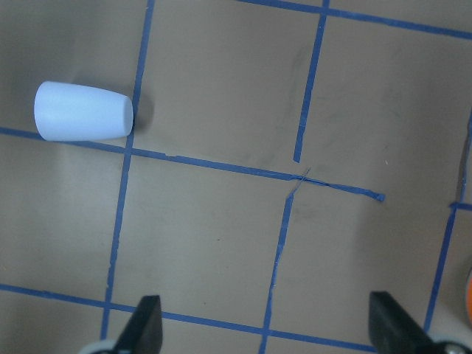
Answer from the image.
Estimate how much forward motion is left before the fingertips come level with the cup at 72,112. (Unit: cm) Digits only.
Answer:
28.2
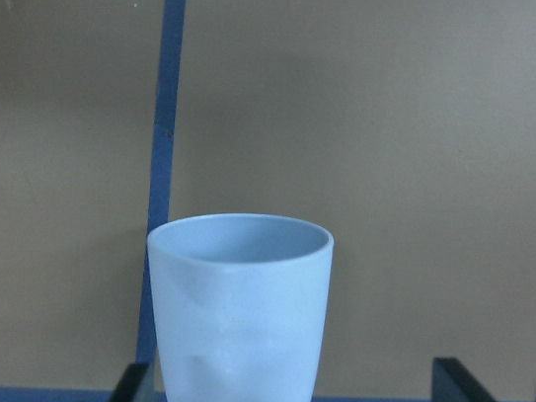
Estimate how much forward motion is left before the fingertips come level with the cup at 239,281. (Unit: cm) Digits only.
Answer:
1.3
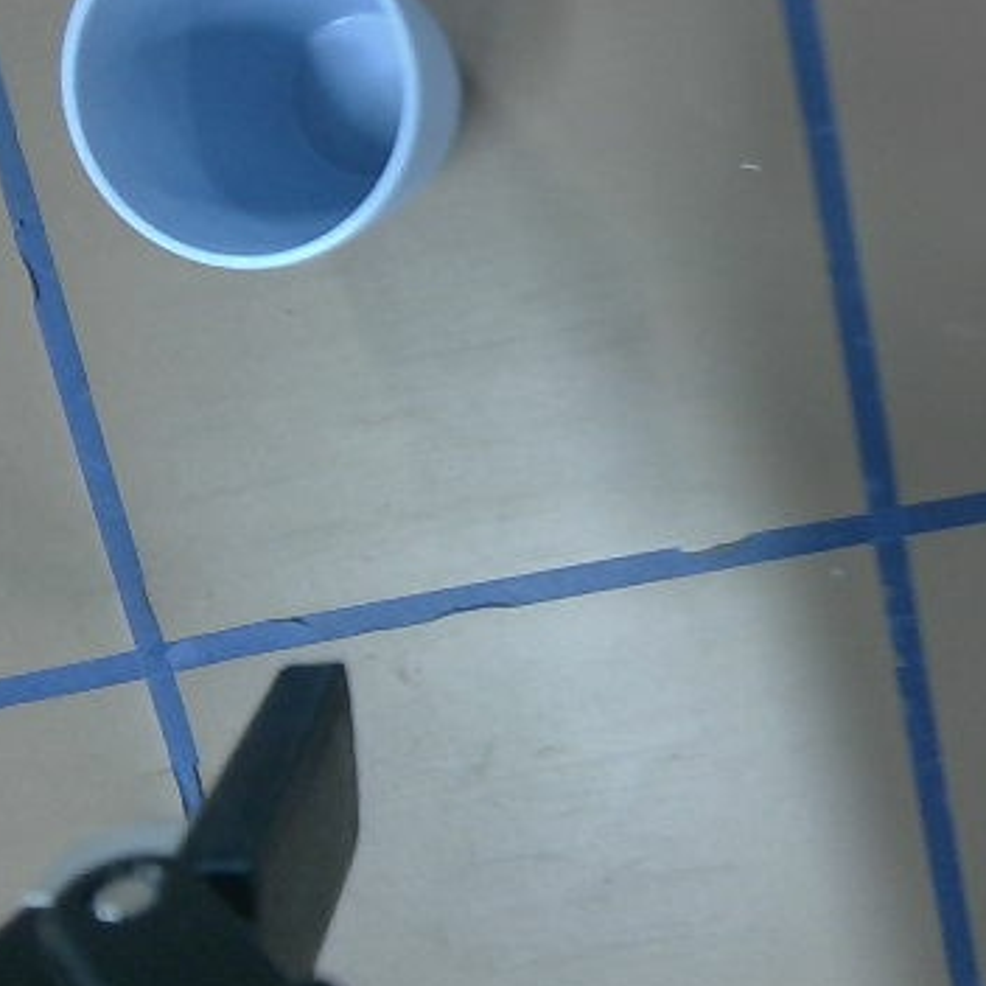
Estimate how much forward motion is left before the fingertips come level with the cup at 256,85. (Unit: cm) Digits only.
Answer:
23.1
